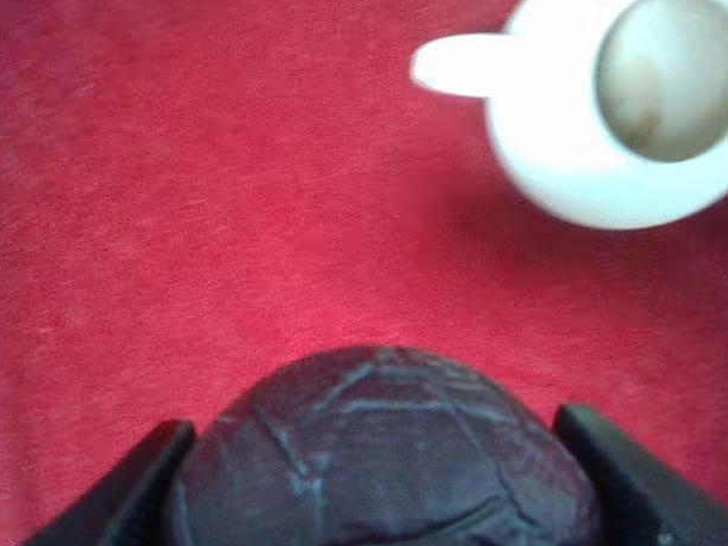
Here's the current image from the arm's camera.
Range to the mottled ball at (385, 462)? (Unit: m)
0.083 m
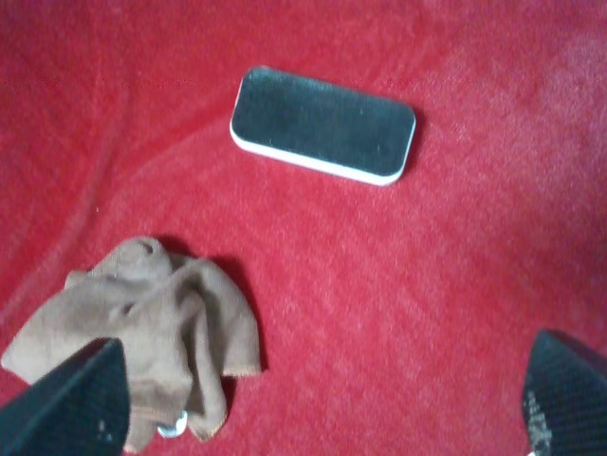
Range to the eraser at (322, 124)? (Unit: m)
0.411 m
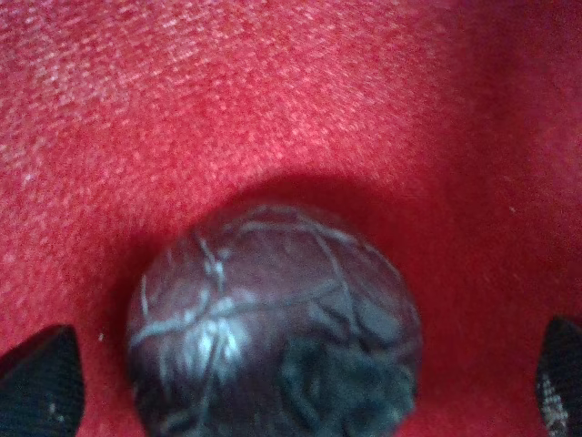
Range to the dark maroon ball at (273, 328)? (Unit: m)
0.095 m
